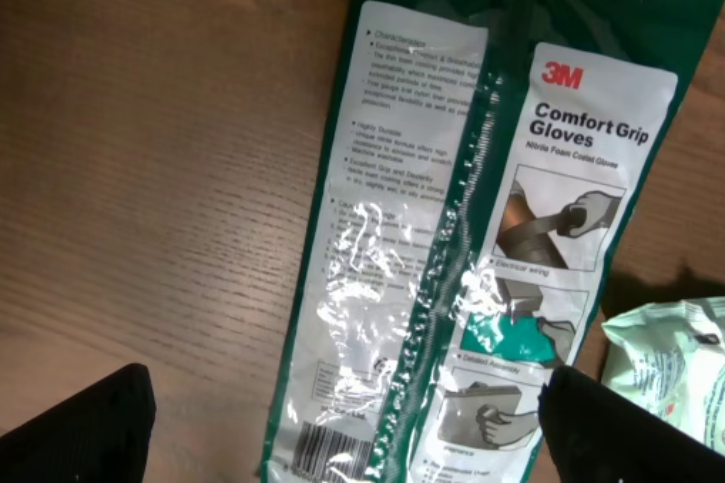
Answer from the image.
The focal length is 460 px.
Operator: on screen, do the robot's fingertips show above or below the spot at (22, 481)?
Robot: Above.
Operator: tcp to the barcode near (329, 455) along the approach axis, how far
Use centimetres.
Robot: Approx. 8 cm.
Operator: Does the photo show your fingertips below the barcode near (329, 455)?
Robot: No.
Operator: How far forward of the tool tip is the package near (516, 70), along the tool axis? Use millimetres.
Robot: Approx. 115 mm.
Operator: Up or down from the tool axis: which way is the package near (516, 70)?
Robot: Up.
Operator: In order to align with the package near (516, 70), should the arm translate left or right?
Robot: Right.
